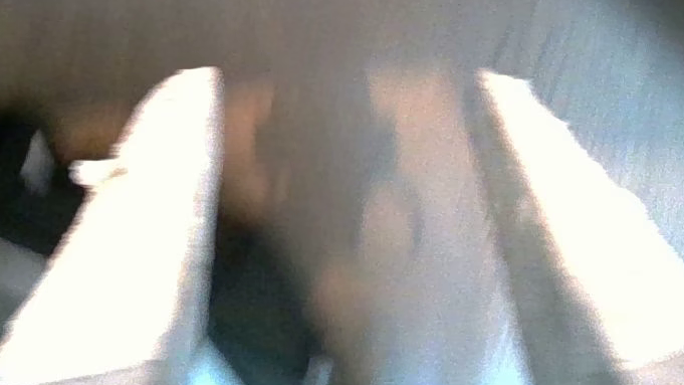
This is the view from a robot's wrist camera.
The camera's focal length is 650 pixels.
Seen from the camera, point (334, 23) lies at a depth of 0.552 metres.
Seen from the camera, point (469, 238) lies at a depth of 0.683 metres.
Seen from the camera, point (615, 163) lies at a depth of 0.618 metres.
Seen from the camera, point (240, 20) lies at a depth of 0.557 metres.
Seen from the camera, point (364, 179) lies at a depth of 0.650 metres.
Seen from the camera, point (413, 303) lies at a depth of 0.744 metres.
